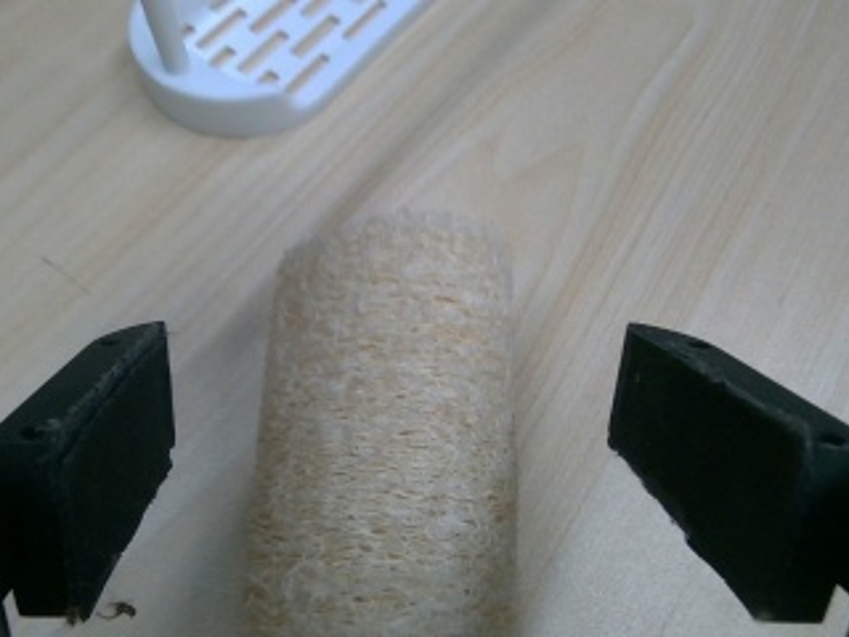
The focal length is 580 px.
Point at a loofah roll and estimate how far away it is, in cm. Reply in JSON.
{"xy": [383, 497], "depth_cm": 8.5}
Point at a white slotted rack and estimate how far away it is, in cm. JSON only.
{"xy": [245, 62], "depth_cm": 18.4}
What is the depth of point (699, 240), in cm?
15.7
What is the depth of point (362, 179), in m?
0.17
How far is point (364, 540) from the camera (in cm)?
8.3
